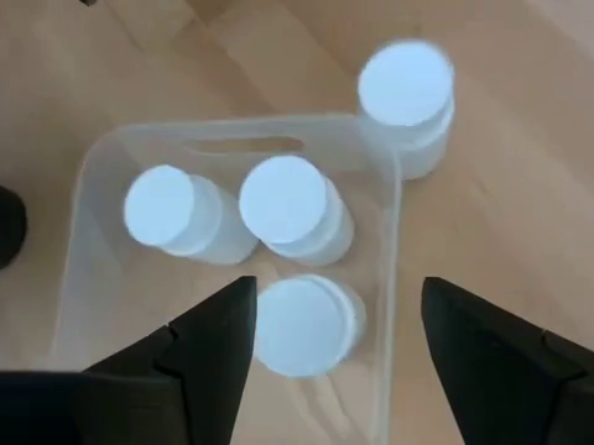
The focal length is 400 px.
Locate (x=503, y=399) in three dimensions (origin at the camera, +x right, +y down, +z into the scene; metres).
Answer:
(0.036, 0.031, 0.070)

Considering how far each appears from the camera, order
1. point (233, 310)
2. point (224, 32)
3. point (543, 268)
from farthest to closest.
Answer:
point (224, 32) → point (543, 268) → point (233, 310)

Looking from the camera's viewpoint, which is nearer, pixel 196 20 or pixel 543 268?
pixel 543 268

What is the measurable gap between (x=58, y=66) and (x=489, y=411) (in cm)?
35.2

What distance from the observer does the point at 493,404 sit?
0.239ft

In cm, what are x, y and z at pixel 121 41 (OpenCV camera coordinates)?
(-12.8, -13.3, 29.0)

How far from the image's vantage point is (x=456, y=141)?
0.706 feet

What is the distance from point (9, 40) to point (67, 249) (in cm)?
19.1

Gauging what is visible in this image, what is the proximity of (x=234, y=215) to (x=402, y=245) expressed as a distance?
0.090 m

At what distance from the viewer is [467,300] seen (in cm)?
8.8

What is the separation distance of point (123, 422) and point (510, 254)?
0.199 metres

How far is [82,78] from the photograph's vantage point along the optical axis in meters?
0.295

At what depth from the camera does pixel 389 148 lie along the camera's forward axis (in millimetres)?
179

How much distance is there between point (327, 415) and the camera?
0.208 metres

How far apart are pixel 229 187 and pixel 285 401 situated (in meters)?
0.127

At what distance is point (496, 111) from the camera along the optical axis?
0.696 ft

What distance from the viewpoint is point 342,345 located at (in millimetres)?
148

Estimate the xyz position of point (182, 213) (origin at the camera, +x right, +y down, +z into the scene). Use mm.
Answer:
(-49, -4, 172)

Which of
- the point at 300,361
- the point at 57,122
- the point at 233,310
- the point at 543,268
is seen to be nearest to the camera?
the point at 233,310

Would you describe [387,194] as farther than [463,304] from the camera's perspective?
Yes

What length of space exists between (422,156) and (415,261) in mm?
57

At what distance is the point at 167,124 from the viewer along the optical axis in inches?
10.25

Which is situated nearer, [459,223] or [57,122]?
[459,223]
